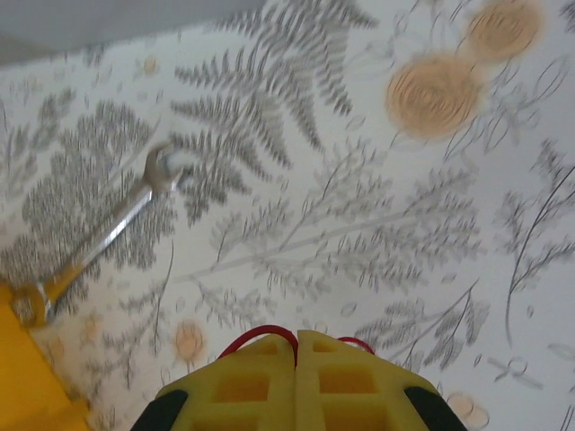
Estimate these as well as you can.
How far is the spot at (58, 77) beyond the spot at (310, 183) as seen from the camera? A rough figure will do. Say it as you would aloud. five centimetres
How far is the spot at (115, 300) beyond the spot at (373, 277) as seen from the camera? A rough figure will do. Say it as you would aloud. four centimetres
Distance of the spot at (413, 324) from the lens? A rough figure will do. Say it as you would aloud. sixteen centimetres
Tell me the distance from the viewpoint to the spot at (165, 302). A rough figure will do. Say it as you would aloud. nineteen centimetres
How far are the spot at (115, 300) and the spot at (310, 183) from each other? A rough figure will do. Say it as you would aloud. thirteen centimetres
